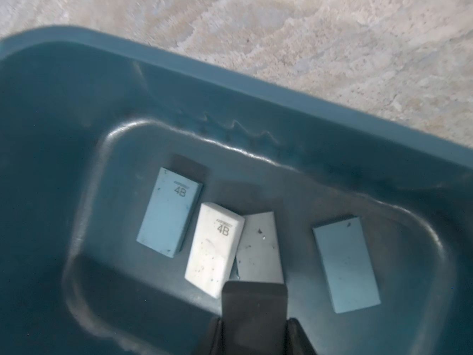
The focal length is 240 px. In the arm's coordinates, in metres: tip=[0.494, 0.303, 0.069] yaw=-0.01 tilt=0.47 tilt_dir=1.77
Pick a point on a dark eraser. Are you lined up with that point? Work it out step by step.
Dark eraser: at (254, 300)
Where the gripper would land: (258, 331)
Error right in the picture ~ -0.001 m
Error up in the picture ~ 0.015 m
Picture right, in the arm's axes = (cos(yaw), sin(yaw)) = (cos(-0.01), sin(-0.01)) = (1.000, -0.010)
Picture up, in the arm's axes = (-sin(yaw), cos(yaw)) = (0.010, 1.000)
Move = error right * picture right + error up * picture up = -0.001 * (1.000, -0.010) + 0.015 * (0.010, 1.000) = (-0.001, 0.015) m
Target = tip + move = (0.494, 0.303) + (-0.001, 0.015) = (0.493, 0.318) m
Distance to move = sqrt((-0.001)**2 + 0.015**2) = 0.015 m
Lined up (within 0.02 m)? 0.015 < 0.02, so yes
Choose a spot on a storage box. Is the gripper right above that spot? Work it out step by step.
Storage box: at (23, 148)
Where the gripper would land: (258, 331)
Error right in the picture ~ -0.114 m
Error up in the picture ~ 0.071 m
Picture right, in the arm's axes = (cos(yaw), sin(yaw)) = (cos(-0.01), sin(-0.01)) = (1.000, -0.010)
Picture up, in the arm's axes = (-sin(yaw), cos(yaw)) = (0.010, 1.000)
Move = error right * picture right + error up * picture up = -0.114 * (1.000, -0.010) + 0.071 * (0.010, 1.000) = (-0.113, 0.072) m
Target = tip + move = (0.494, 0.303) + (-0.113, 0.072) = (0.381, 0.375) m
Distance to move = sqrt((-0.113)**2 + 0.072**2) = 0.134 m
Lined up (within 0.02 m)? 0.134 >= 0.02, so no
